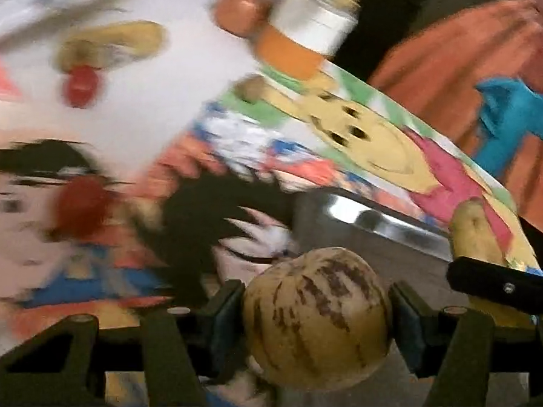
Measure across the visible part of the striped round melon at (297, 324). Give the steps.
True span: about 4.3 cm
Endpoints: (245, 334), (390, 308)
Span in the image = sqrt((390 - 245)^2 + (334 - 308)^2) = 147 px
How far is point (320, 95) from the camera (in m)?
0.51
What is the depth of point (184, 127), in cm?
32.4
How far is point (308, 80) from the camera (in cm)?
51.4
